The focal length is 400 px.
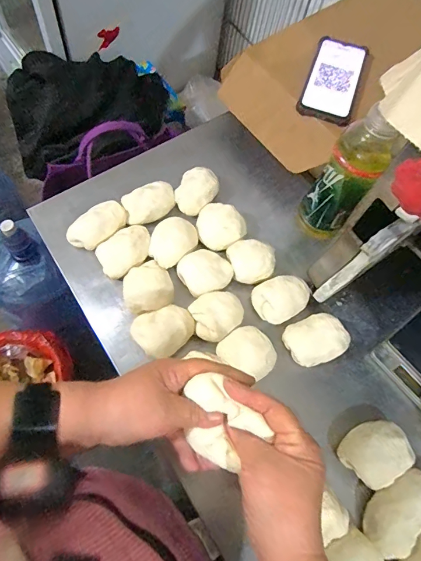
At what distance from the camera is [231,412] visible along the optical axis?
342mm

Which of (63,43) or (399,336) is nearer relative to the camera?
(399,336)

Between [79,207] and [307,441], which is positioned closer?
[307,441]

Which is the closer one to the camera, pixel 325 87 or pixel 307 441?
pixel 307 441

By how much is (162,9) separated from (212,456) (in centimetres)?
114.0

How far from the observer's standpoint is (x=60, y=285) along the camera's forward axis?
986 millimetres

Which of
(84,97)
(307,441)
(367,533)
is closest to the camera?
(307,441)

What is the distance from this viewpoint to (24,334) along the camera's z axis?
40.90 inches

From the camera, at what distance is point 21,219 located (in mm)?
1047

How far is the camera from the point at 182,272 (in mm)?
551

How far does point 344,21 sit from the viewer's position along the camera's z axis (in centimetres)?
72.3

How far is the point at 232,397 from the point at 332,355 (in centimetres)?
22.5

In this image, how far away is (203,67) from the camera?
1273 millimetres

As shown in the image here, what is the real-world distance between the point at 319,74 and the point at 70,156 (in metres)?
0.513

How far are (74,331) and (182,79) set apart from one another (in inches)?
34.83

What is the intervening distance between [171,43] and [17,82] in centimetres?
51.6

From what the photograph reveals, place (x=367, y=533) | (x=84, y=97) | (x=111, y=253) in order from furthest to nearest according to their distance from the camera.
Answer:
(x=84, y=97), (x=111, y=253), (x=367, y=533)

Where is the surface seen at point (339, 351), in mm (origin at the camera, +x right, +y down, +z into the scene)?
(157, 86, 523)

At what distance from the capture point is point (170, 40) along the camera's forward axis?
3.715 ft

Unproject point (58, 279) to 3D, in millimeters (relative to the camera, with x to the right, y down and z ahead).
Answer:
(-387, -4, 967)

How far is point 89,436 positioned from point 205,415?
0.098 meters

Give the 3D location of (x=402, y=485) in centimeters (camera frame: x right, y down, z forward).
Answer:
(20.4, 22.0, 47.8)

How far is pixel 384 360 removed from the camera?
54.8cm
